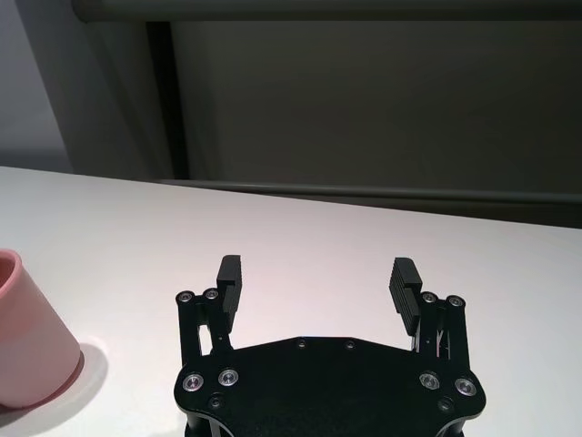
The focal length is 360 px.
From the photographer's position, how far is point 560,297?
31.5 centimetres

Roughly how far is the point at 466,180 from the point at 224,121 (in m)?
0.649

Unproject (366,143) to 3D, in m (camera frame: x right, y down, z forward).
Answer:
(0.184, -0.200, 0.906)

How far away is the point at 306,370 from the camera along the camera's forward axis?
0.104 meters

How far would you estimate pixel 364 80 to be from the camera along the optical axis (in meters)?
0.828

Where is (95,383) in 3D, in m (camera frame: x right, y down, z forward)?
(-0.136, 0.111, 0.244)

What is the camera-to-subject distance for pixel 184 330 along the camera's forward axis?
133 mm

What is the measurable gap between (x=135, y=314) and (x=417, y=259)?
0.883ft

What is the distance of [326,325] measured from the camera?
28.9 centimetres

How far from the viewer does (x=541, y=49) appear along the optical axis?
0.760 m

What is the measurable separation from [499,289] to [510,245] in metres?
0.083

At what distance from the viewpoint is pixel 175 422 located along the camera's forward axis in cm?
22.1

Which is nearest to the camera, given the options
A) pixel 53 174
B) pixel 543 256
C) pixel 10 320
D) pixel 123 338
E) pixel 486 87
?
pixel 10 320

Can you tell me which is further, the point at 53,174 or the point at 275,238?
the point at 53,174

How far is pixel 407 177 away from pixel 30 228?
817 millimetres

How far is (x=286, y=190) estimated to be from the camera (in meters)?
0.798

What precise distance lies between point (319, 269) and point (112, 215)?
10.69 inches

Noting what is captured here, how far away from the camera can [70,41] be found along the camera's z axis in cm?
60.0

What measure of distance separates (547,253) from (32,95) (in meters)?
0.742

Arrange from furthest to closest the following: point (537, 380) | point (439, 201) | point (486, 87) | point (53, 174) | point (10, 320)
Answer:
point (439, 201) → point (486, 87) → point (53, 174) → point (537, 380) → point (10, 320)

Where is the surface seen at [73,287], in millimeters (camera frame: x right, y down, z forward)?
(-204, 60, 329)

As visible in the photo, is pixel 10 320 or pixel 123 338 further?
pixel 123 338

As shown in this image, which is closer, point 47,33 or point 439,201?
point 47,33
